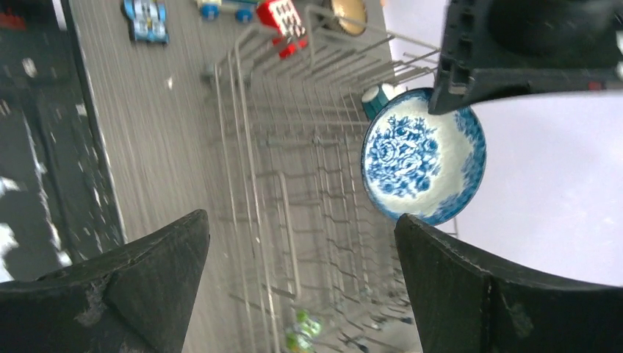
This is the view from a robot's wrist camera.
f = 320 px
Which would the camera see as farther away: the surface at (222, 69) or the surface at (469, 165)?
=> The surface at (222, 69) is the more distant one.
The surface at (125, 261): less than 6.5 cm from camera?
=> Nope
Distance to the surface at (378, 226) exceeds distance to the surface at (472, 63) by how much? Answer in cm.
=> 55.0 cm farther.
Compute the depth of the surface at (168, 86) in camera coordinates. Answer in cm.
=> Approximately 46.0 cm.
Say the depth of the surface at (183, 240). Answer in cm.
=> That's 11.7 cm.
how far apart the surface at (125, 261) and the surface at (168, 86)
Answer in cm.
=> approx 43.4 cm
